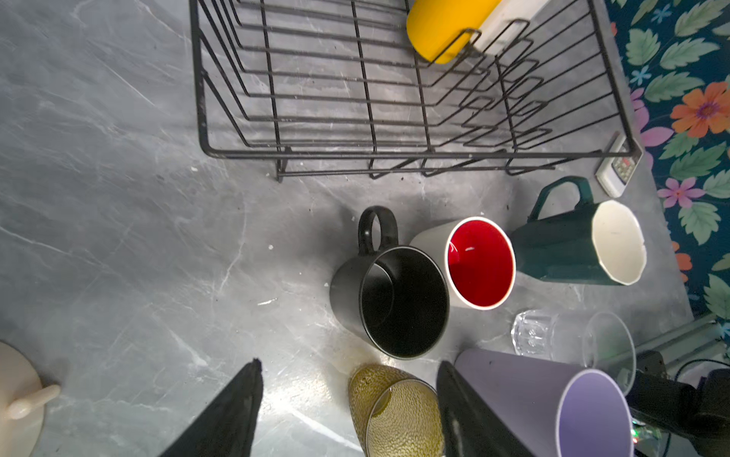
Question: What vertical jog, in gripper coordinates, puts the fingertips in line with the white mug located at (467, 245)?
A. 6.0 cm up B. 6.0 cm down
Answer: B. 6.0 cm down

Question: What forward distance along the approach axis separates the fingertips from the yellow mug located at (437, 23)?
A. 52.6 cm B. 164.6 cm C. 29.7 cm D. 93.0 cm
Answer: C. 29.7 cm

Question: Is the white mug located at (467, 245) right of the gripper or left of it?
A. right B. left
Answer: A. right

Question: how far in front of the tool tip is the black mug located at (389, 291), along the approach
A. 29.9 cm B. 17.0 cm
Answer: B. 17.0 cm

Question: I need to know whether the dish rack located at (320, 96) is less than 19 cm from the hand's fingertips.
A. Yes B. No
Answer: B. No

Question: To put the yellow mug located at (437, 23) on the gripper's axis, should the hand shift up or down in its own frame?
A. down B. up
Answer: B. up

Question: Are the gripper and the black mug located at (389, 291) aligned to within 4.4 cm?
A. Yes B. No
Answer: B. No

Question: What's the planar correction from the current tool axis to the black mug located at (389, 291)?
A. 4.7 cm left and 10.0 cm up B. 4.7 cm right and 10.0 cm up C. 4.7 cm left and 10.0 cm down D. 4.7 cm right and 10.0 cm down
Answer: D. 4.7 cm right and 10.0 cm down

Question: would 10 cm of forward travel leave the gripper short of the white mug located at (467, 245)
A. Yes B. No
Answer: A. Yes

